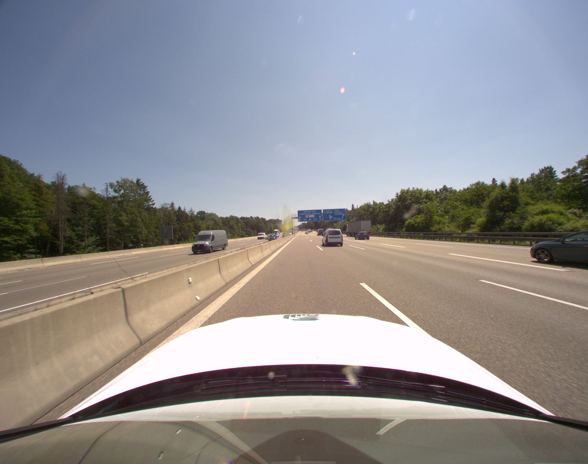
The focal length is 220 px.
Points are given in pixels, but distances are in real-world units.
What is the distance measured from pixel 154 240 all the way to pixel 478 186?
9748 centimetres

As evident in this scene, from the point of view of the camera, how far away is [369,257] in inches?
490

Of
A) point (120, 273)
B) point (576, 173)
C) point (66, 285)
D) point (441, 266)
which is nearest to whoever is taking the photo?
point (441, 266)

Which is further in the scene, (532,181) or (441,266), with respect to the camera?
(532,181)

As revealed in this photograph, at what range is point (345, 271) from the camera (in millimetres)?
8253

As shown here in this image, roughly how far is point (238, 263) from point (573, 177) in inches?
3202

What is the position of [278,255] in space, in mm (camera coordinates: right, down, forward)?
(-1325, 1614, 14495)

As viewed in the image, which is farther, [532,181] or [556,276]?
[532,181]

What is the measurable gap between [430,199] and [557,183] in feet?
144

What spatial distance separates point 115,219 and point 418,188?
84.4 meters

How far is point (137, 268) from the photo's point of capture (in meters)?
14.1

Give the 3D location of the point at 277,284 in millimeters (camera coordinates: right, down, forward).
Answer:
(-619, 1569, 6458)

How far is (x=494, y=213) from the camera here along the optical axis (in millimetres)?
27530

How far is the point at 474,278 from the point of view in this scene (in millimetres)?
6636

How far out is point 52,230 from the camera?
1923 inches

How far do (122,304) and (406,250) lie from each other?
55.8 feet

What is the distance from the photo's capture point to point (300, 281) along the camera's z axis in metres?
6.62

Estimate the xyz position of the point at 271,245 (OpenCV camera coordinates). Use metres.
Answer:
(-2.15, 1.19, 17.88)

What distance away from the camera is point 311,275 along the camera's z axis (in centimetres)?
754

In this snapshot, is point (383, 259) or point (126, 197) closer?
point (383, 259)

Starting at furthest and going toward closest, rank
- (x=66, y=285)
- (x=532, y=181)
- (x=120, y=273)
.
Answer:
(x=532, y=181) > (x=120, y=273) > (x=66, y=285)

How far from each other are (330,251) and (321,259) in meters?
4.89

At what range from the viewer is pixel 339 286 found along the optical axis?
237 inches
